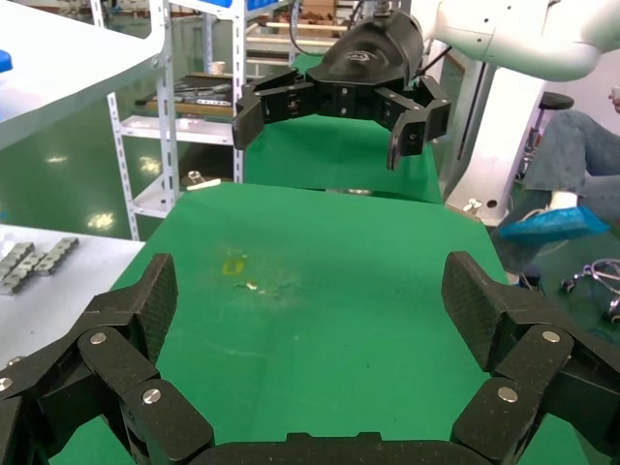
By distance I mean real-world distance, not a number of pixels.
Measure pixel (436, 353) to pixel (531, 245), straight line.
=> That's roughly 140 centimeters.
